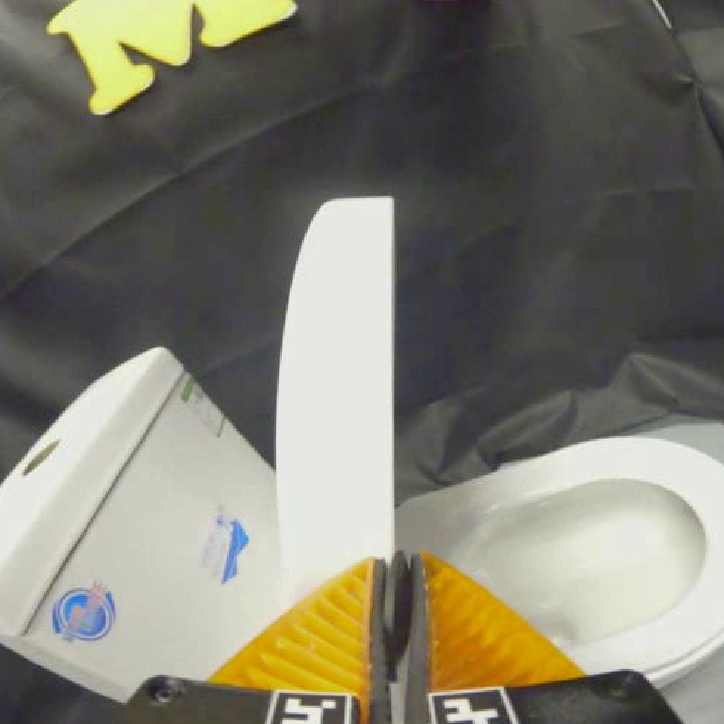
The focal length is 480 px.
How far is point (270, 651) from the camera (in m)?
0.09
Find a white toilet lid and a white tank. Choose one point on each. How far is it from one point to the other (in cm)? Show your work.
White toilet lid: pixel (335, 382), depth ≈ 15.0 cm
White tank: pixel (92, 531), depth ≈ 25.9 cm
Difference across the image ≈ 22.7 cm
Depth difference = 25.9 - 15.0 = 10.9 cm
Total distance = sqrt(difference across the image^2 + depth difference^2) = sqrt(22.7^2 + 10.9^2) = 25.2 cm
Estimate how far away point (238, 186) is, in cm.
75.0
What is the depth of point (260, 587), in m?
0.40
